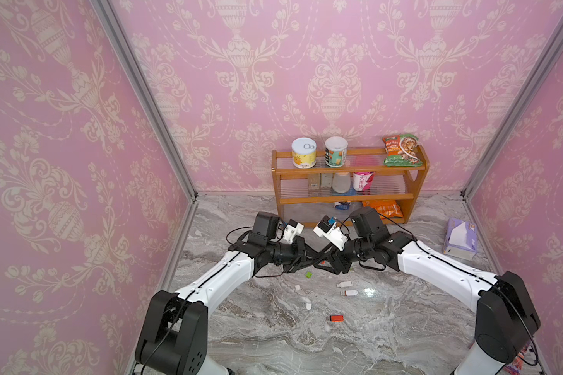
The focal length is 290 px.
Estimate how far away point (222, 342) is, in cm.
84.8
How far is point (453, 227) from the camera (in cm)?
103.2
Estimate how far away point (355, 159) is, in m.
0.959
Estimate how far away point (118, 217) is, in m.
0.816
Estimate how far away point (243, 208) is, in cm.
117.4
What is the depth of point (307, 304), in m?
0.915
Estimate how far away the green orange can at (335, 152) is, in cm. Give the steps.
Opposite edges: (335, 135), (335, 168)
Actual size ≈ 9.8 cm
Size in pixels = 168 - 135 = 33 px
Depth = focal length * actual size / size in pixels = 290 * 9.8 / 33 = 86.1 cm
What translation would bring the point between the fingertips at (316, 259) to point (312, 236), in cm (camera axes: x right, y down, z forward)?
-1.3, -6.9, -6.4
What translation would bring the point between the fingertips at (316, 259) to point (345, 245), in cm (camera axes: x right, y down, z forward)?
7.5, -4.7, -7.1
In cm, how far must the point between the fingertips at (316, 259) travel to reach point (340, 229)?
13.3
